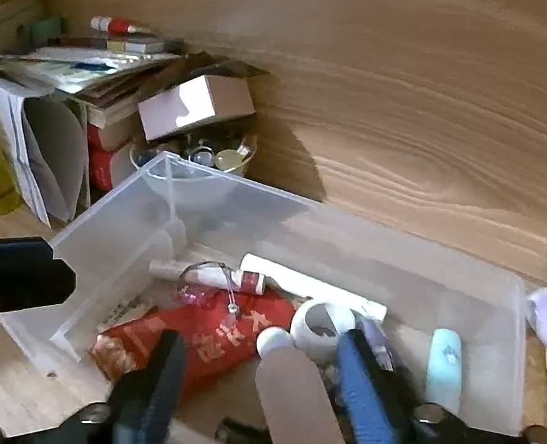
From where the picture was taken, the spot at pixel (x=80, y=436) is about 6.2 cm away.
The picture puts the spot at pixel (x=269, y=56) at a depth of 30.9 cm.
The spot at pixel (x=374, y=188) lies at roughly 33.2 cm from the camera.
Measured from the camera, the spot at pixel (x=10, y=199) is 33.2 cm away.
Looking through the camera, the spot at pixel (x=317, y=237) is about 24.9 cm away.
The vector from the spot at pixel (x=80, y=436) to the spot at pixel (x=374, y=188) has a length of 30.7 cm.
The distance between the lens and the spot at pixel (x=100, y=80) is 25.2 cm.
